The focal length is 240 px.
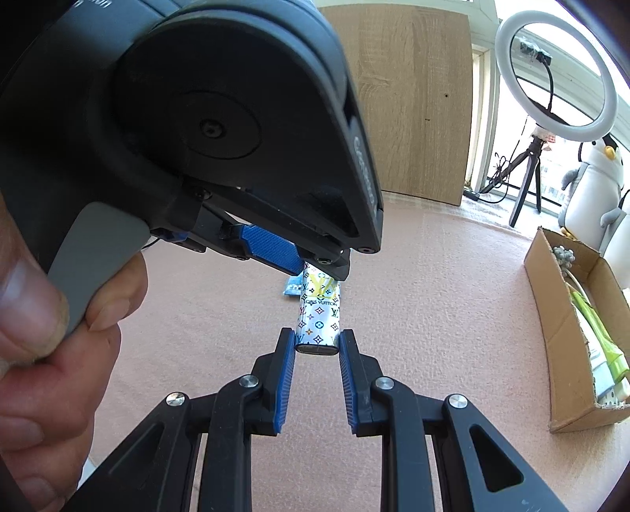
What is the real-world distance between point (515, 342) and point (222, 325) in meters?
0.30

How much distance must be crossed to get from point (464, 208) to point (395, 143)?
0.17m

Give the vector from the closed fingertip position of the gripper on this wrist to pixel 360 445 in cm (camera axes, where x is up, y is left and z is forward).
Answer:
(-8.1, -2.9, 0.3)

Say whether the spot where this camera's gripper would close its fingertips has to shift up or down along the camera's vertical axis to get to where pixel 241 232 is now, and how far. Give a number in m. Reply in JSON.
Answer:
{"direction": "up", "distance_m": 0.054}

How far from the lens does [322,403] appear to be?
0.520 feet

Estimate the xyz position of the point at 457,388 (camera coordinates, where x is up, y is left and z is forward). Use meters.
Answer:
(-0.096, -0.115, 0.157)

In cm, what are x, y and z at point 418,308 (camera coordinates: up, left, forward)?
(-3.6, -10.0, 22.3)

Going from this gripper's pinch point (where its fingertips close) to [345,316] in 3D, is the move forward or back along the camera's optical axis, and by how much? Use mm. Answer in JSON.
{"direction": "forward", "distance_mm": 94}

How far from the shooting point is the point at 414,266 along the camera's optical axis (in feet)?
0.88

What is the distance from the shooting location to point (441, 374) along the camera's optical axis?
169mm

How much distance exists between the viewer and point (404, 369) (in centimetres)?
17.7

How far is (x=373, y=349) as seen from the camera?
0.636 ft

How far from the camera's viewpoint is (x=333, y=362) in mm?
185

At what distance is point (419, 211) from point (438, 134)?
14.5 cm

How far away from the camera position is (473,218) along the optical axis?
350 millimetres

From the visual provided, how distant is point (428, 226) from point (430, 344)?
20.1cm

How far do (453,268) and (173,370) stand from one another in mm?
321

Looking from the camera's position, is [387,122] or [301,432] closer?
[301,432]

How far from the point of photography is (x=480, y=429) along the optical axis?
49mm

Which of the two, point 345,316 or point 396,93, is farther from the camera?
point 396,93

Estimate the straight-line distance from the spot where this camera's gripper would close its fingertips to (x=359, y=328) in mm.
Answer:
92

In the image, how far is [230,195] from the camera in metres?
0.06

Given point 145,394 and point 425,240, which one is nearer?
point 145,394

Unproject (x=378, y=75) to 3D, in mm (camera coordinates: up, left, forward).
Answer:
(335, -106, 306)

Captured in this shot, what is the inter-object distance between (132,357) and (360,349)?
224mm

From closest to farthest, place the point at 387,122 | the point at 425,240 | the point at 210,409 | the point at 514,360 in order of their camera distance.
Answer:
the point at 210,409 → the point at 514,360 → the point at 425,240 → the point at 387,122

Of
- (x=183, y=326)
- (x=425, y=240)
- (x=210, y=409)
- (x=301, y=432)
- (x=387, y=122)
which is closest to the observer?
(x=210, y=409)
